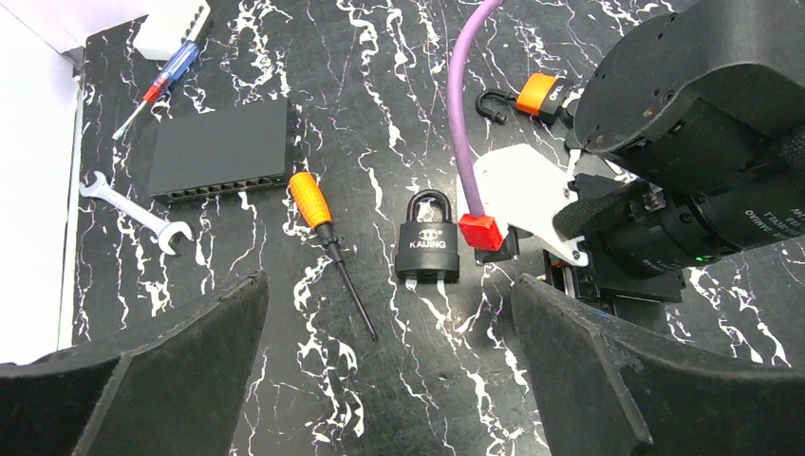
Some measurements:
**Question:** To drag the black box at x=225, y=149 toward the centre of the photo, which way should it be pulled, left or right?
**Answer:** right

**Question:** Which side of the image has the black box at x=225, y=149 in it, right or left?
**Answer:** left

**Question:** Suppose the picture is rotated 360 degrees. Which side of the gripper would the orange-and-black lock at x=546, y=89 then be on, right or left?
**Answer:** right

